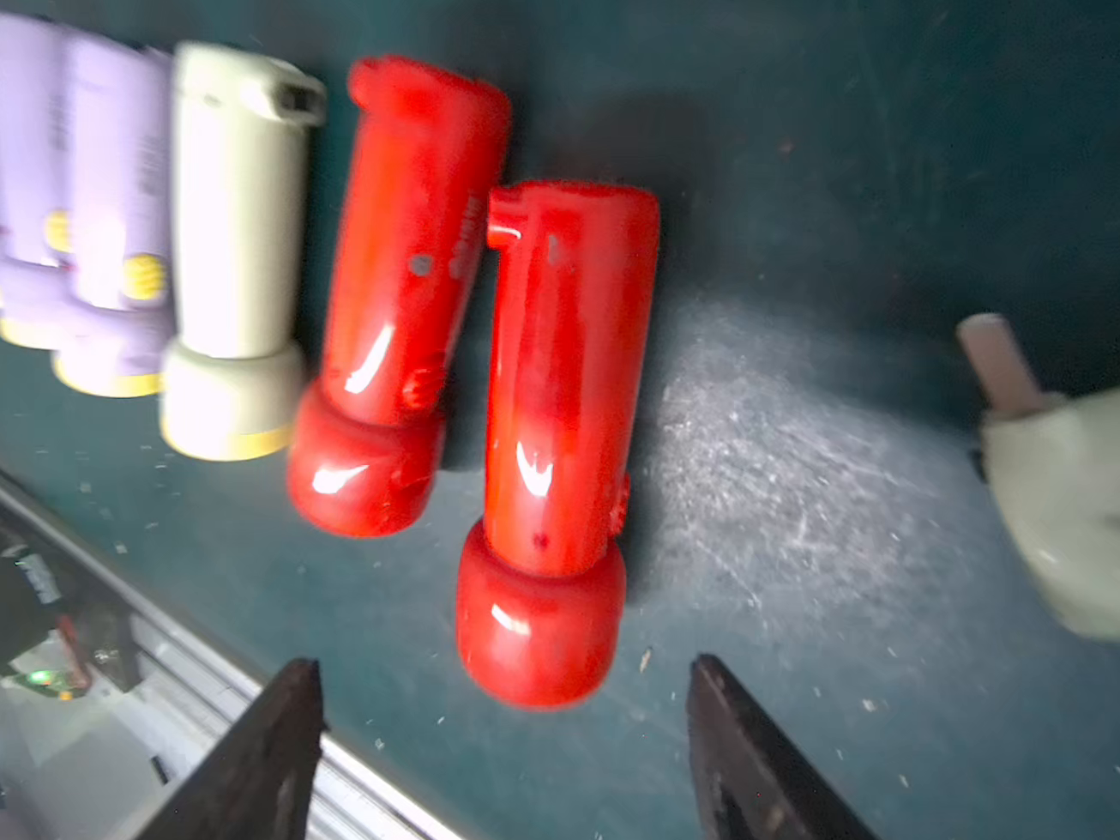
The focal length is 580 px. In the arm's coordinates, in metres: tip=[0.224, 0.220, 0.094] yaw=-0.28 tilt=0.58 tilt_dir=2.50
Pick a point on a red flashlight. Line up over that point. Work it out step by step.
Red flashlight: pixel (430, 145)
Where the gripper would land: (621, 528)
Error right in the image ≈ -0.049 m
Error up in the image ≈ 0.085 m
Image right, in the arm's axes = (cos(yaw), sin(yaw)) = (cos(-0.28), sin(-0.28)) = (0.961, -0.276)
Image up, in the arm's axes = (-sin(yaw), cos(yaw)) = (0.276, 0.961)
Move = error right × image right + error up × image up = -0.049 × (0.961, -0.276) + 0.085 × (0.276, 0.961) = (-0.024, 0.095) m
Target = tip + move = (0.224, 0.220) + (-0.024, 0.095) = (0.200, 0.315) m
Length of the move = √((-0.024)² + 0.095²) = 0.098 m
Lined up before moving (within 0.02 m)? 0.098 ≥ 0.02, so no
